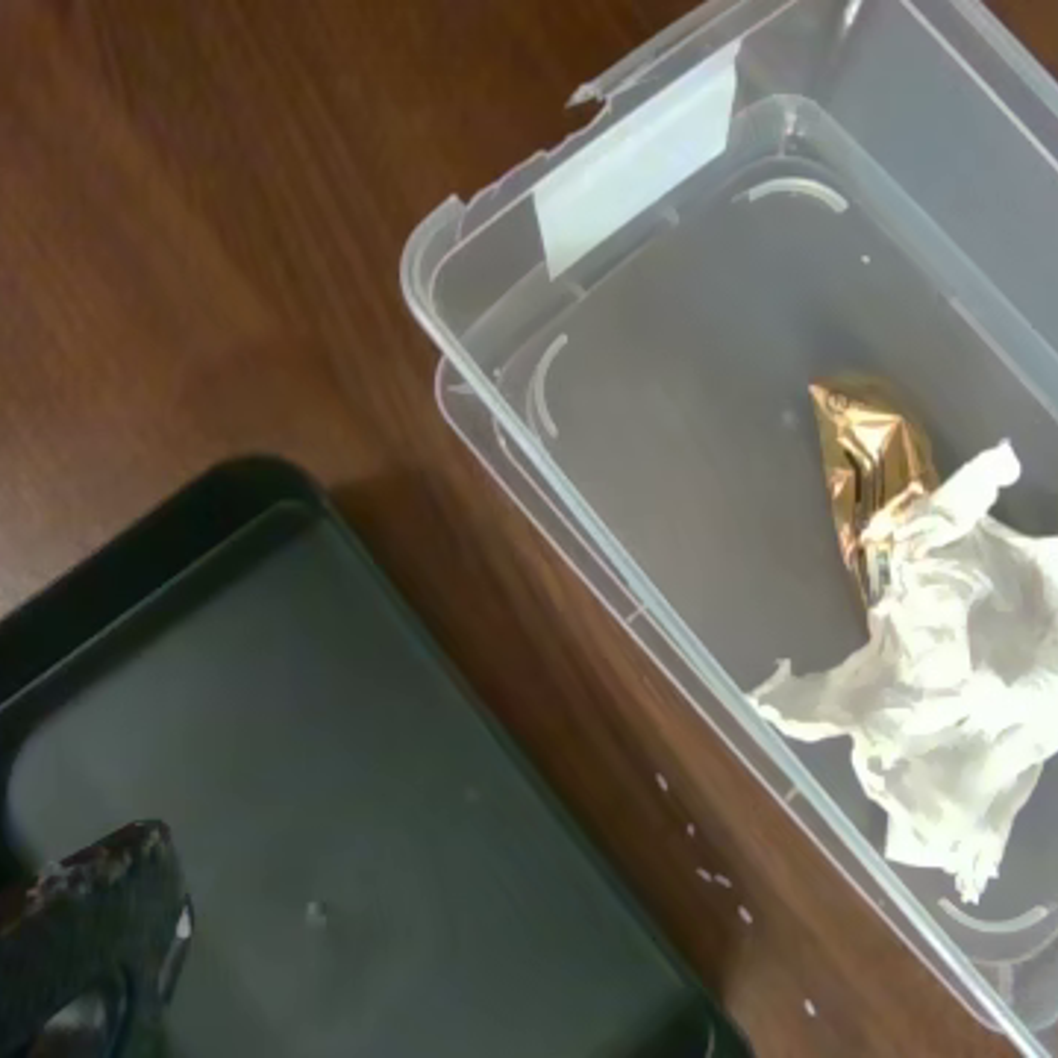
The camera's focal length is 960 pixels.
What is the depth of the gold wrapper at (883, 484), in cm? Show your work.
True size ≈ 3.9 cm
Opposite edges: (829, 495), (935, 474)
Size in the image = sqrt((935 - 829)^2 + (495 - 474)^2) = 108 px
Distance = focal length * true size / size in the image = 960 * 3.9 / 108 = 34.7 cm
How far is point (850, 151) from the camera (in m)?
0.37
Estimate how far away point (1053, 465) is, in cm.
36.7
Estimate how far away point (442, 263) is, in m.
0.26
